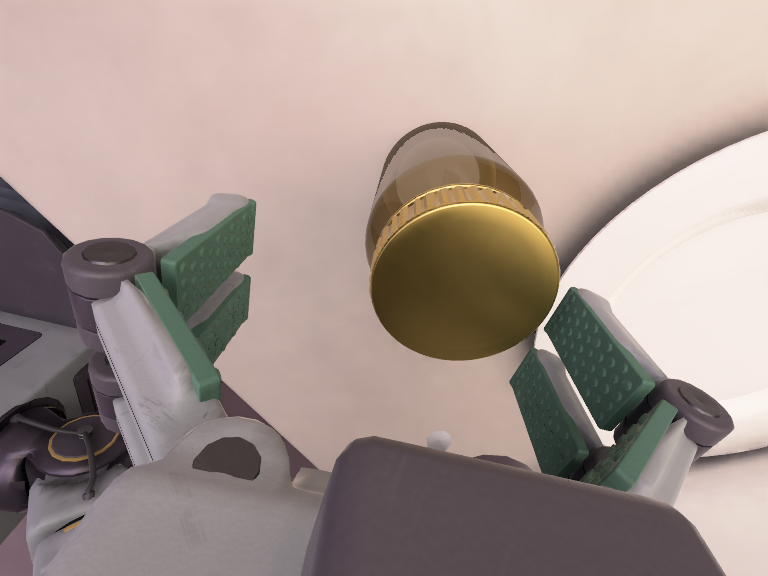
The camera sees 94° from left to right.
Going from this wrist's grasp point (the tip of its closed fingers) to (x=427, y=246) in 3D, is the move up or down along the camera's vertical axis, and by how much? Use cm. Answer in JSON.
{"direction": "up", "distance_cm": 1.8}

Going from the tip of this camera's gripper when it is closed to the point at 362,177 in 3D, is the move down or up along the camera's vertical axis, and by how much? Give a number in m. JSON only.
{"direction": "up", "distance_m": 0.075}

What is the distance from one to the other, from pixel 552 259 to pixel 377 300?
0.055 metres

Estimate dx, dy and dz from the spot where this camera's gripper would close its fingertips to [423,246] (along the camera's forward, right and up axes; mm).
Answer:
(-30, 6, 18)

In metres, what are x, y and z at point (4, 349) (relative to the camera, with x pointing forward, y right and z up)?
(0.487, -0.519, -0.084)

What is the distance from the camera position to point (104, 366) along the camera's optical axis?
0.086 meters

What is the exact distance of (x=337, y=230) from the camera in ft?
0.804

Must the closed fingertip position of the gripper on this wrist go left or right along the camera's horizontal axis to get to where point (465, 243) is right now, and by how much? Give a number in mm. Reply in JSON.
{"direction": "right", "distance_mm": 18}

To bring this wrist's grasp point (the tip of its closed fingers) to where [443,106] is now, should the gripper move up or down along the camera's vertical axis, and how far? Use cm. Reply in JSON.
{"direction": "up", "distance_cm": 10.8}

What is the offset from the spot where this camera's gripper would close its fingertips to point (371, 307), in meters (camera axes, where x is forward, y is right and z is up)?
(0.141, -0.016, -0.010)

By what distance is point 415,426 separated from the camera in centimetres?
34.8

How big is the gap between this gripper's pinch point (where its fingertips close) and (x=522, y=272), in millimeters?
47

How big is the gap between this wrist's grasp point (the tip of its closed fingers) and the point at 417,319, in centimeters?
1.8

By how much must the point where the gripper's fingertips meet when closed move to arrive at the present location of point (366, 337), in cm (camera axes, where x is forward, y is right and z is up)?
(15.8, -2.0, -3.5)

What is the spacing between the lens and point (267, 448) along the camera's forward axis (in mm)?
49

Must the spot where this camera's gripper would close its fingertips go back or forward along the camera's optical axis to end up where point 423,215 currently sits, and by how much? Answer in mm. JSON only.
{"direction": "back", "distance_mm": 35}

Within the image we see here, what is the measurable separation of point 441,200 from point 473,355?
5.7cm

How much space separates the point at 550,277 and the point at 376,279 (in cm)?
5.3

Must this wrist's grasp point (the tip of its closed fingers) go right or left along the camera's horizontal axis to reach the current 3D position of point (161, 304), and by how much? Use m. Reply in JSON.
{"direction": "left", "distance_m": 0.048}

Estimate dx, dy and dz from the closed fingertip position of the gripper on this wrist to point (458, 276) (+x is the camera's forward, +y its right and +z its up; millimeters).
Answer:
(-26, 17, 9)
